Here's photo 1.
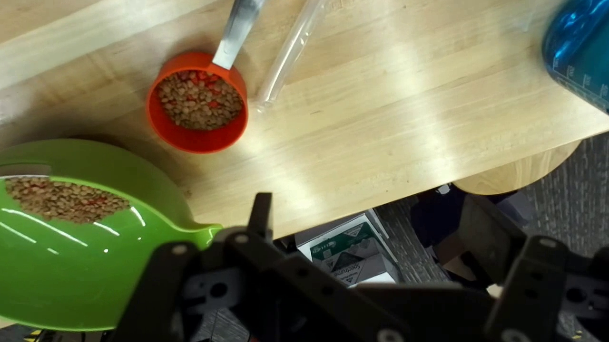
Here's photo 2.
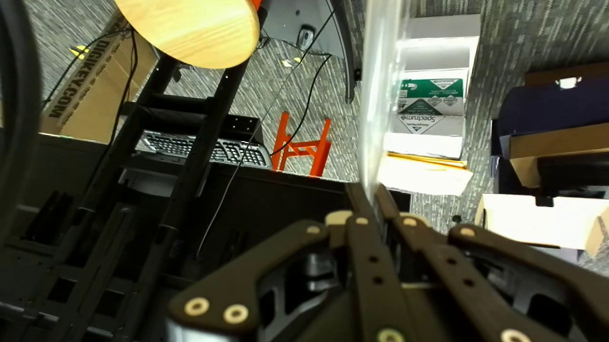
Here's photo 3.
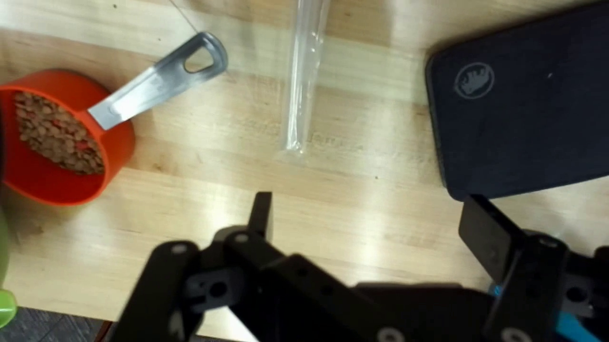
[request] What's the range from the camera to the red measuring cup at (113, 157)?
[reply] About 19.3 cm
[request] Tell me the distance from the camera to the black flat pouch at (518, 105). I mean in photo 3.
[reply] About 18.1 cm
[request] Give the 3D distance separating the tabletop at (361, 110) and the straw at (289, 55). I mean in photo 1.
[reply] About 8.6 cm
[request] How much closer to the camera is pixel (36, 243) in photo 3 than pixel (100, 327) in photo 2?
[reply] 56.0 cm
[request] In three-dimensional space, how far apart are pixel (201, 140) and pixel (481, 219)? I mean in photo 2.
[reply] About 115.4 cm
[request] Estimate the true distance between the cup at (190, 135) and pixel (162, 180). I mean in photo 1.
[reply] About 4.5 cm
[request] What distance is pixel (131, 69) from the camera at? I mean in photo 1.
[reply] About 26.7 cm
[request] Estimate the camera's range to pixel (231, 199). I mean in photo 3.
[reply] About 24.2 cm
